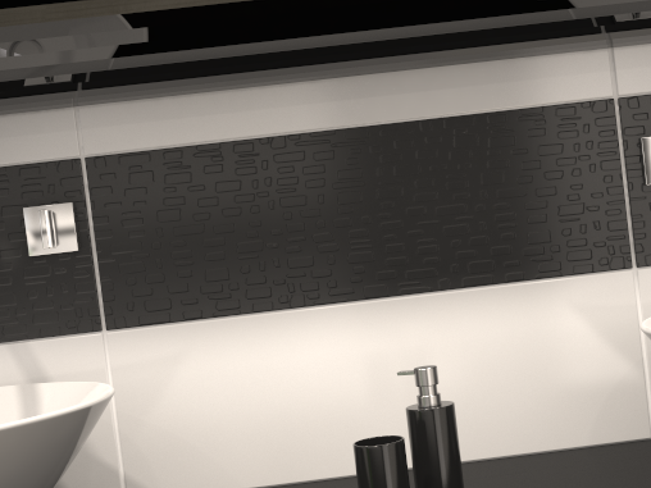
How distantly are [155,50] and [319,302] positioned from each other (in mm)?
468

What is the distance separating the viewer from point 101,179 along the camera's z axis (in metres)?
1.84

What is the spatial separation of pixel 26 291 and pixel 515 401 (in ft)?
2.62

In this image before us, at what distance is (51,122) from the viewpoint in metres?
1.85

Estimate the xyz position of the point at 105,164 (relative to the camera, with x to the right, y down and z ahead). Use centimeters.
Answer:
(-35, -13, 184)

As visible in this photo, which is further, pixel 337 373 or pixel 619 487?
pixel 337 373

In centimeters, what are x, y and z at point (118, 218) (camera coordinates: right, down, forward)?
(-33, -4, 184)

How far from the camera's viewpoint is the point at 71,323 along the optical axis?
72.8 inches

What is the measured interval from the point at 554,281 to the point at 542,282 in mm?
19

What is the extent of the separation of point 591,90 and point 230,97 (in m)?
0.58

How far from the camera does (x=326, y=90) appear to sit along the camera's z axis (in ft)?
5.99

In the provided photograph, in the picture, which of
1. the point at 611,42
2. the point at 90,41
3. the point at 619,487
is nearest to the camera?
the point at 619,487

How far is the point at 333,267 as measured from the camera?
183 centimetres

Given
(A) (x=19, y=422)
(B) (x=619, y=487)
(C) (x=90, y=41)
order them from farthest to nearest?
1. (C) (x=90, y=41)
2. (B) (x=619, y=487)
3. (A) (x=19, y=422)

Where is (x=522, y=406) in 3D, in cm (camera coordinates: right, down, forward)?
(32, 26, 181)

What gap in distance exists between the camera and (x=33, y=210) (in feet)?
6.03

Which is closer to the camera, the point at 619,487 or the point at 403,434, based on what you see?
the point at 619,487

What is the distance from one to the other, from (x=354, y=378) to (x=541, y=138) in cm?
49

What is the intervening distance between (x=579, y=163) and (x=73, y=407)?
875 millimetres

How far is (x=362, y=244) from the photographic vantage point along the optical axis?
1824mm

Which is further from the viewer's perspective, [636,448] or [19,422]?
[636,448]

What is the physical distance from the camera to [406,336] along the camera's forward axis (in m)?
1.82

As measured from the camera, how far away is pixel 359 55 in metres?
1.71
